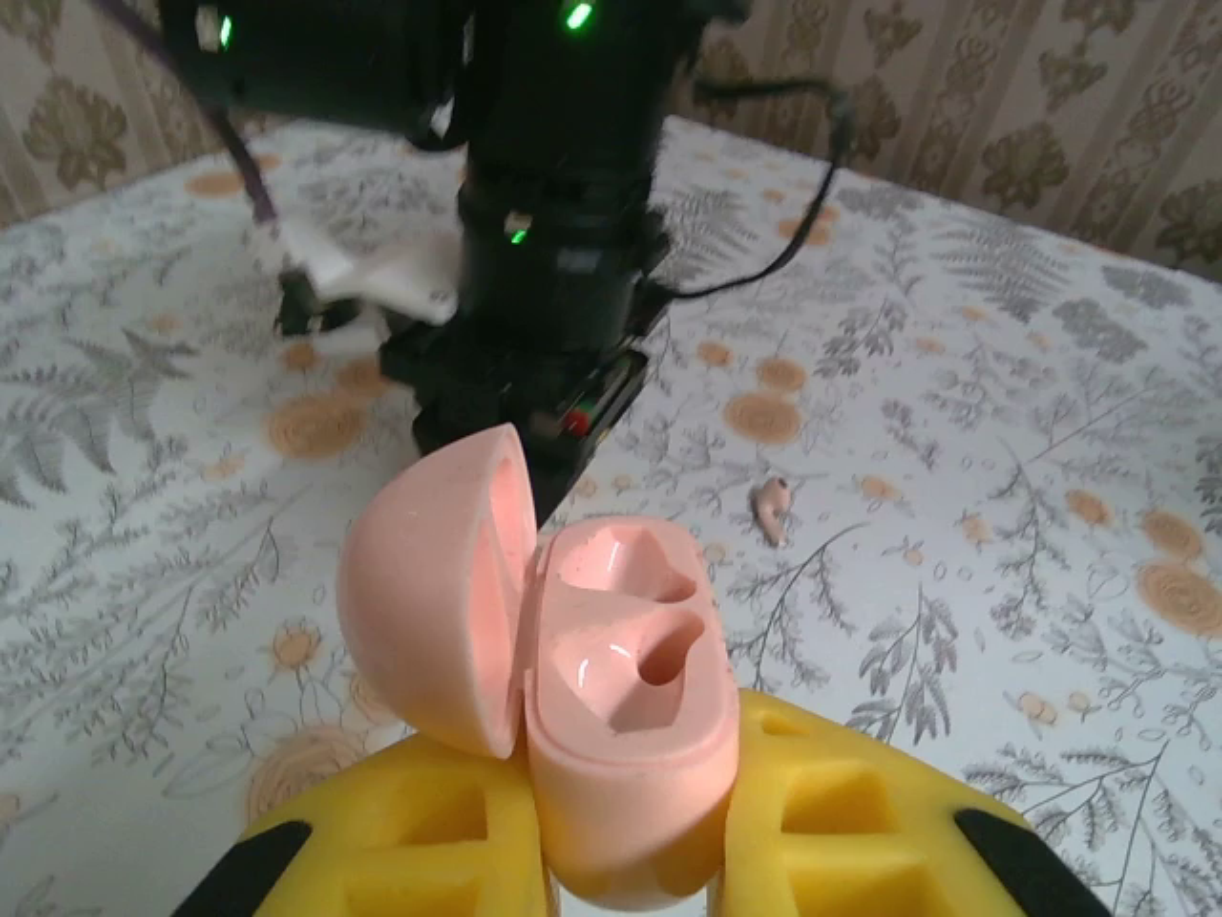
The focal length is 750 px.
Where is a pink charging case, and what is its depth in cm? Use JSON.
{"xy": [478, 629], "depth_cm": 6.2}
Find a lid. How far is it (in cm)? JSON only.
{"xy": [440, 553], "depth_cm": 6.4}
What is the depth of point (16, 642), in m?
0.258
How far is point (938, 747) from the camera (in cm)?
26.4
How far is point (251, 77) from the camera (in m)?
0.184
